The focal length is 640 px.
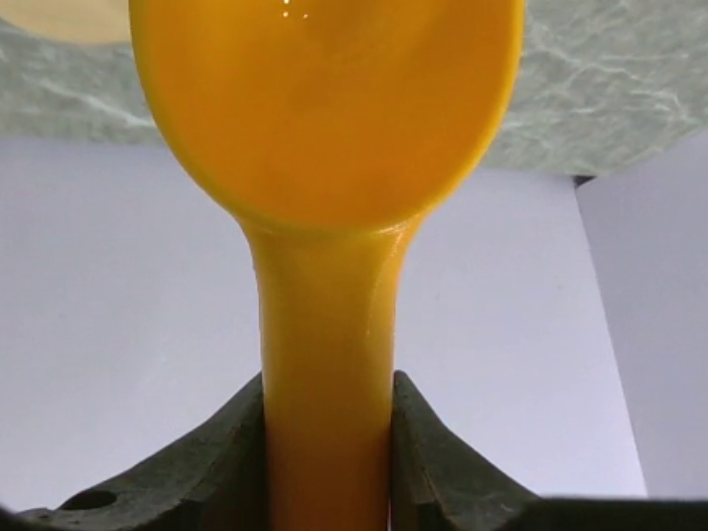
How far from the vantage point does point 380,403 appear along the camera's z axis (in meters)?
0.105

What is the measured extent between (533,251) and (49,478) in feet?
1.557

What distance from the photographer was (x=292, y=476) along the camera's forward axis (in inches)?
4.12

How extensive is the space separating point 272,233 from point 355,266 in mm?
13

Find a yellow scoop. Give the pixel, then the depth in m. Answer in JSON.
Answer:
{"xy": [326, 57], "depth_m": 0.089}

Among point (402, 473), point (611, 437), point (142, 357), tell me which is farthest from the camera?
point (611, 437)

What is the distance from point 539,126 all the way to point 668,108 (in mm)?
108

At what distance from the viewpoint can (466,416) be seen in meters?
0.551

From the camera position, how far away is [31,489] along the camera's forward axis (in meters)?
0.375

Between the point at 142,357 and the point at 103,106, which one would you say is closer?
the point at 103,106

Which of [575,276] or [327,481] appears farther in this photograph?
[575,276]

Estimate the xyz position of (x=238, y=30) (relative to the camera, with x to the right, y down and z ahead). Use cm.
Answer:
(-1.5, -3.1, 8.7)

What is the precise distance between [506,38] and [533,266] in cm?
57.4

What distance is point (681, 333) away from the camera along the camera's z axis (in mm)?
616

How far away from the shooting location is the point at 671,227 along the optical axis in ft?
2.047

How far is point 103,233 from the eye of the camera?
437 millimetres

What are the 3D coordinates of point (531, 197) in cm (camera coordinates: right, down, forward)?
(18.4, -7.0, 66.7)

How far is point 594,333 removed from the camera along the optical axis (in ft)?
2.178
